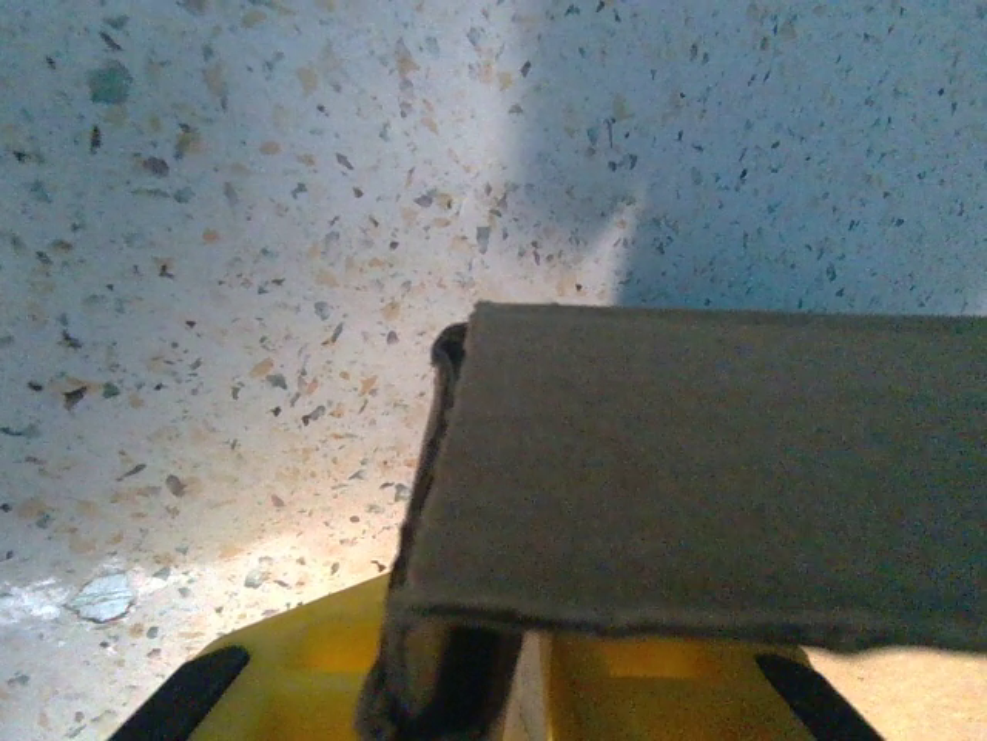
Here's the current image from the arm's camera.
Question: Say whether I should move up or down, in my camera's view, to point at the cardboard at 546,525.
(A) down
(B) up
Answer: B

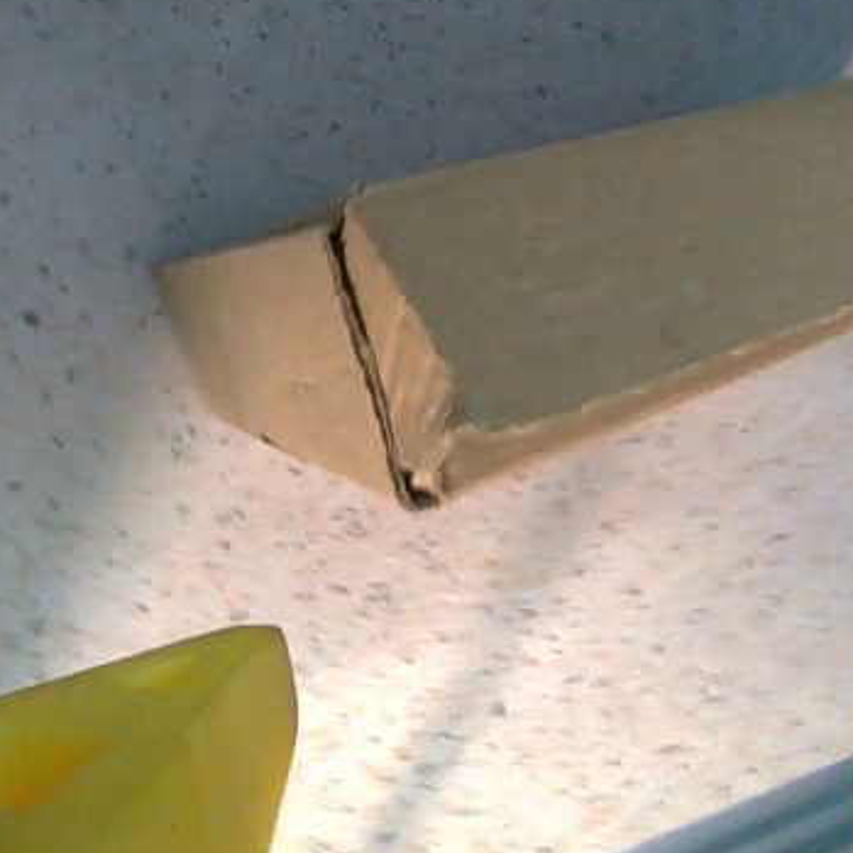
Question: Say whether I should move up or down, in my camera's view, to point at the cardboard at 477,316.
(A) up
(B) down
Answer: A

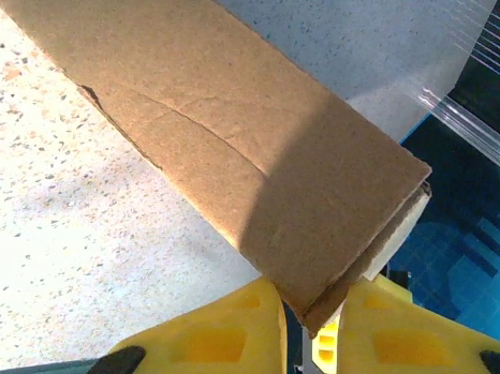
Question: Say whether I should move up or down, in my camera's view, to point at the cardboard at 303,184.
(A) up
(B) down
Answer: A

